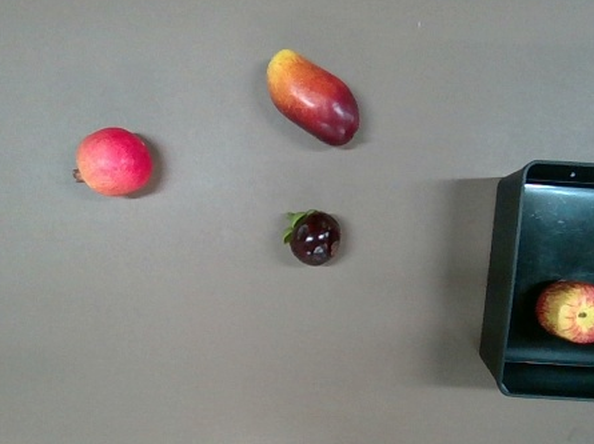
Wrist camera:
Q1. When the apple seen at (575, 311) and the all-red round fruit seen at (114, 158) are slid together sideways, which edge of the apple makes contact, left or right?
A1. Left.

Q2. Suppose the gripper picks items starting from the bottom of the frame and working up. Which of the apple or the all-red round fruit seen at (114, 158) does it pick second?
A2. The all-red round fruit.

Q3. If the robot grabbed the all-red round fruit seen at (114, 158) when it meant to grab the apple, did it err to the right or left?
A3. Left.

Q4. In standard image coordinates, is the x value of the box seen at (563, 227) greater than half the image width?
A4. Yes.

